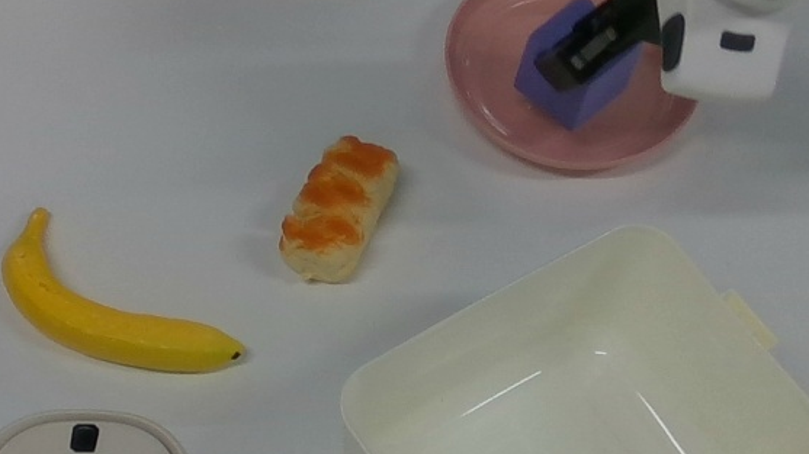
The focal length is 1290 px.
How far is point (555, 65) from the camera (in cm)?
86.2
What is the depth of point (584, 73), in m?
0.840
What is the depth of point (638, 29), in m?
0.814
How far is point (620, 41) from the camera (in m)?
0.833
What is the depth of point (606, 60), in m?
0.877
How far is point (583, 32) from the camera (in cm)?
87.6
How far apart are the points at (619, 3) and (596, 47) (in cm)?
3.4
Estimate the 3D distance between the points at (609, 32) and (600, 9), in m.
0.025
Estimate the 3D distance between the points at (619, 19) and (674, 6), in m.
0.078
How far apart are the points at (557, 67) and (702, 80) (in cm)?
13.7
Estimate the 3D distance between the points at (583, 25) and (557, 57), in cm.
4.2
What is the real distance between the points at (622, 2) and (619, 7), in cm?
0.7
